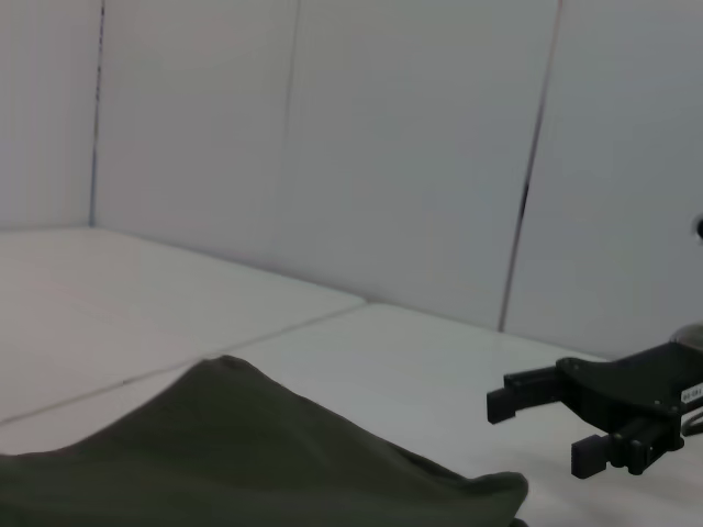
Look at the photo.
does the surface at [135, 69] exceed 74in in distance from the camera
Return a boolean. false
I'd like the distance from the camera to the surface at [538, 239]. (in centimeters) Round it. 84cm
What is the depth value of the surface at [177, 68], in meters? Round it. 1.05m
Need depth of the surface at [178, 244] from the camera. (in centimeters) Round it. 110cm
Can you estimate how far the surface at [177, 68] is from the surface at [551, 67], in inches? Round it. 22in
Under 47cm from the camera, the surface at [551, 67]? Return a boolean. false
